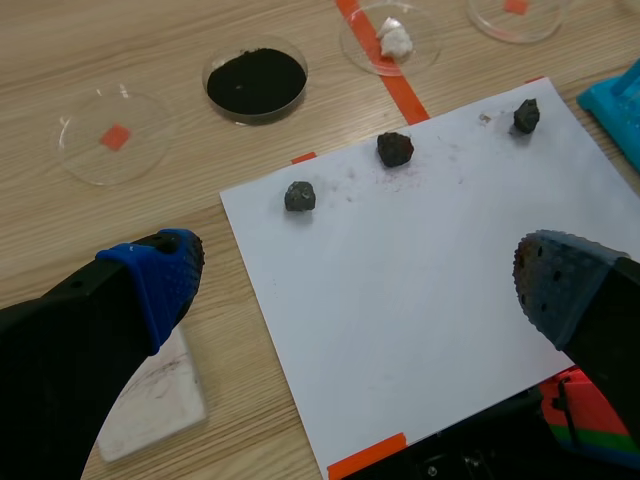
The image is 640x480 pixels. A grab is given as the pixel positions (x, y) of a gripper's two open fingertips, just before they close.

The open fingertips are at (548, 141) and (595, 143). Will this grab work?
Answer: No

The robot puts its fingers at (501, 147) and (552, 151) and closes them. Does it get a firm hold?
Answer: No

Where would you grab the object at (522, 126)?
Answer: [[497, 122], [543, 122]]

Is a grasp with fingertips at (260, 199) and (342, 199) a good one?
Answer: Yes

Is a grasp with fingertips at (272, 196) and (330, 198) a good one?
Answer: Yes

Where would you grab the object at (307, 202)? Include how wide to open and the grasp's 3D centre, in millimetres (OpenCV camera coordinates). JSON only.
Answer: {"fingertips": [[273, 199], [329, 199]], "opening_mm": 42, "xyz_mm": [-16, -35, 293]}

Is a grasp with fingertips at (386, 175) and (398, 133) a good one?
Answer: Yes

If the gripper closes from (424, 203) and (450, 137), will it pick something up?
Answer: No

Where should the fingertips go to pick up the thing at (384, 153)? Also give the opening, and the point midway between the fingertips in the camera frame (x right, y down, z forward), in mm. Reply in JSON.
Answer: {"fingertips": [[388, 189], [399, 120]], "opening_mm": 66, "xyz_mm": [55, -73, 309]}

